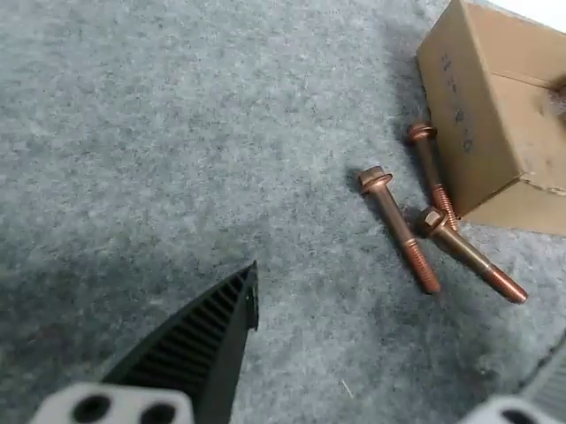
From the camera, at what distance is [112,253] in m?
0.165

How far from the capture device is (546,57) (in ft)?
1.003

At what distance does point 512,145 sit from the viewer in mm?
203

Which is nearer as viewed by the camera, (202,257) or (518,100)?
(202,257)

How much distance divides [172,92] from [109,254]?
3.87 inches

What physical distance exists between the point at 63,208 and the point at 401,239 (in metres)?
0.159

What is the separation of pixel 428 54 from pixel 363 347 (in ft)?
0.717

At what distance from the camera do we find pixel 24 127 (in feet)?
0.593

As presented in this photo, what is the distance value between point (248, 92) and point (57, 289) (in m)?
0.145

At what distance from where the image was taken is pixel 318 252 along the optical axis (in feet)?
0.638

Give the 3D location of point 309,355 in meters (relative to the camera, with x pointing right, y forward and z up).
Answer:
(0.011, 0.169, -0.061)

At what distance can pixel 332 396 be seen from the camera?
164 millimetres

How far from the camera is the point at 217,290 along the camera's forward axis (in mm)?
115

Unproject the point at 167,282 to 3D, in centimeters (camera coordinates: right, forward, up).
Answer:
(-4.8, 16.6, -3.0)

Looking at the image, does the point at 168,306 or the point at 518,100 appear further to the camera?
the point at 518,100

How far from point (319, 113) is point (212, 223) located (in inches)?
4.05

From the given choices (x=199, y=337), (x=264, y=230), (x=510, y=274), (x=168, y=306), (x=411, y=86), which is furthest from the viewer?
(x=411, y=86)

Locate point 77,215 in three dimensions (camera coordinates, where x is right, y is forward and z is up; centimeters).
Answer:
(-8.6, 16.8, -0.2)

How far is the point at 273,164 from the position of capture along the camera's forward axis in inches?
8.38

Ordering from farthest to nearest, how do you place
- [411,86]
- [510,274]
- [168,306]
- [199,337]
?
[411,86] → [510,274] → [168,306] → [199,337]

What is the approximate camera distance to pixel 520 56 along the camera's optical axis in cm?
31.0

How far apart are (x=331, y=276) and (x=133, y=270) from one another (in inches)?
3.48

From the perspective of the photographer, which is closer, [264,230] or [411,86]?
[264,230]
